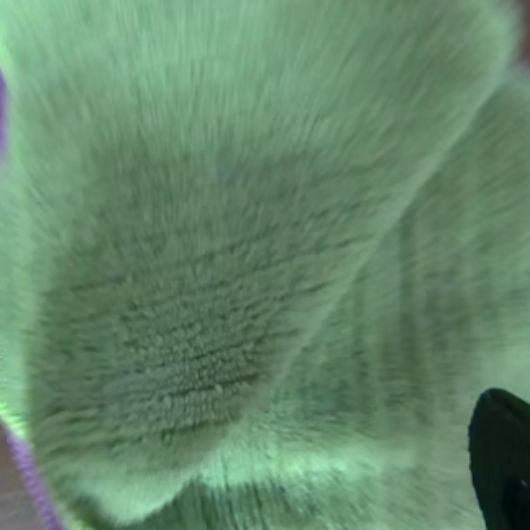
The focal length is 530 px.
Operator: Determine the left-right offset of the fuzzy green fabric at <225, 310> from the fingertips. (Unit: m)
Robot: Right: 0.003 m.
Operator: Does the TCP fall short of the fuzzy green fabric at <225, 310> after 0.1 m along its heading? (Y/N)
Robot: N.
